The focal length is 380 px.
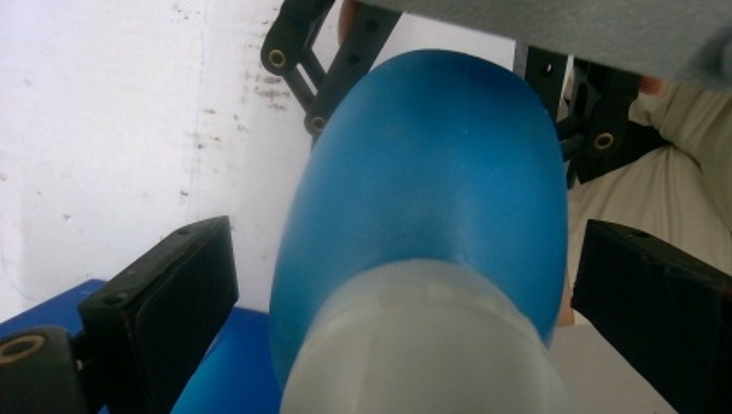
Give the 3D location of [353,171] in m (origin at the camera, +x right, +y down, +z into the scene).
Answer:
(-0.003, -0.007, 0.071)

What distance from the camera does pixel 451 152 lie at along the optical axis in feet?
0.224

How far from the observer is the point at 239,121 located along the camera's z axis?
32.6 cm

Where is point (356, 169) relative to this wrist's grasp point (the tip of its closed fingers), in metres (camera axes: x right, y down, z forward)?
(-0.011, -0.015, -0.043)

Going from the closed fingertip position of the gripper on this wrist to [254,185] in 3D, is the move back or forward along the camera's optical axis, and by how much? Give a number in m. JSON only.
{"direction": "forward", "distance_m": 0.225}

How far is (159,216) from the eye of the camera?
34.7 cm

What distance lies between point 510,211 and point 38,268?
45.7 centimetres

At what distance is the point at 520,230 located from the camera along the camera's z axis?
68mm

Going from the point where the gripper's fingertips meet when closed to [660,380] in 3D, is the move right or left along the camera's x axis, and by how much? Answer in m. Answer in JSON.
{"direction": "right", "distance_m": 0.047}

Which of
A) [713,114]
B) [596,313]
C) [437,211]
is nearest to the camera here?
[437,211]

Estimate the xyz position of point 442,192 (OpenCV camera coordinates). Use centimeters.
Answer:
(1.3, -0.3, 6.6)

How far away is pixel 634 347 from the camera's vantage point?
0.077 m

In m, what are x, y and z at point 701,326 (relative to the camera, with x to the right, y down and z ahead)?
(0.057, 0.020, 0.063)

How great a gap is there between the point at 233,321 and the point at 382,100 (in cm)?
31.8

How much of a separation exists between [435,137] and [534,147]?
0.067 feet

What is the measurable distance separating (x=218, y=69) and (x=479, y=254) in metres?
0.316

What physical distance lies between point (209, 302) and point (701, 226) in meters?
0.416

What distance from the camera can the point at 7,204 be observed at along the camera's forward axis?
34.8cm

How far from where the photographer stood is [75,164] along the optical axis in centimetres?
33.8

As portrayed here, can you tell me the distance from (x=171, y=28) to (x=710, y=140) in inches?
18.13

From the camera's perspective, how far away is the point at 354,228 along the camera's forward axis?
0.069m

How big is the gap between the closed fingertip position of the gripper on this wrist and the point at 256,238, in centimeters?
26.3

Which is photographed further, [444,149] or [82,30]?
[82,30]

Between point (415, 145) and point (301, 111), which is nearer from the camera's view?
point (415, 145)

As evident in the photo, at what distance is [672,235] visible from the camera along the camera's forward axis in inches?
13.30

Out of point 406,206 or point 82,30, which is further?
point 82,30

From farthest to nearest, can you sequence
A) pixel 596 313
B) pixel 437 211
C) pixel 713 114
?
1. pixel 713 114
2. pixel 596 313
3. pixel 437 211
